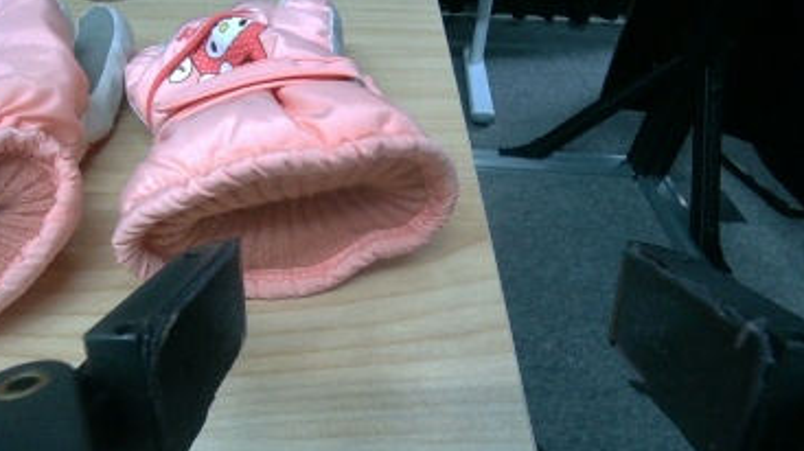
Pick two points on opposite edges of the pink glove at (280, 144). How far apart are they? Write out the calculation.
True span: about 7.6 cm
Endpoints: (123, 215), (383, 99)
Span in the image = sqrt((383 - 123)^2 + (215 - 99)^2) = 285 px
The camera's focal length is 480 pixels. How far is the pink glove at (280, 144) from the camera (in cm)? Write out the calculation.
Distance = focal length * true span / span in the image = 480 * 7.6 / 285 = 12.8 cm
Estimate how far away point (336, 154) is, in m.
0.121
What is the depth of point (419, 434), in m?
0.125
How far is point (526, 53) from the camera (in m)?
1.780
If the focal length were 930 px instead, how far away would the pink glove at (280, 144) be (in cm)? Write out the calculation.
Distance = focal length * true span / span in the image = 930 * 7.6 / 285 = 24.8 cm
